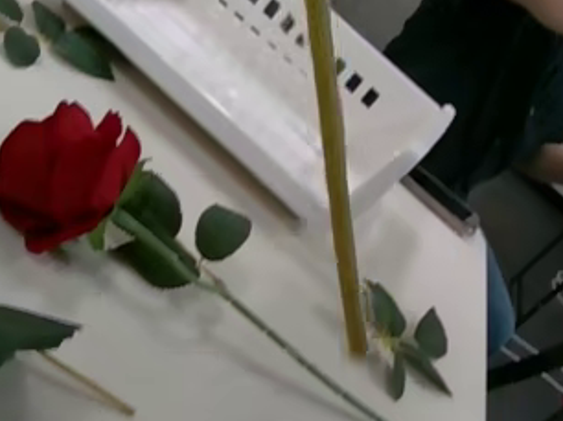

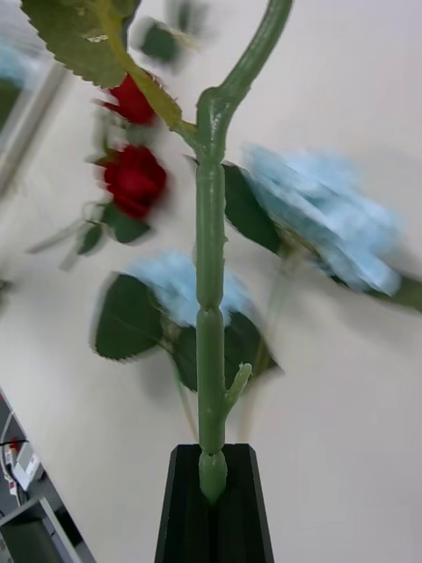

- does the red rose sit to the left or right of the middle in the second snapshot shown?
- Left
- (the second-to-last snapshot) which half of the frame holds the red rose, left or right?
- Left
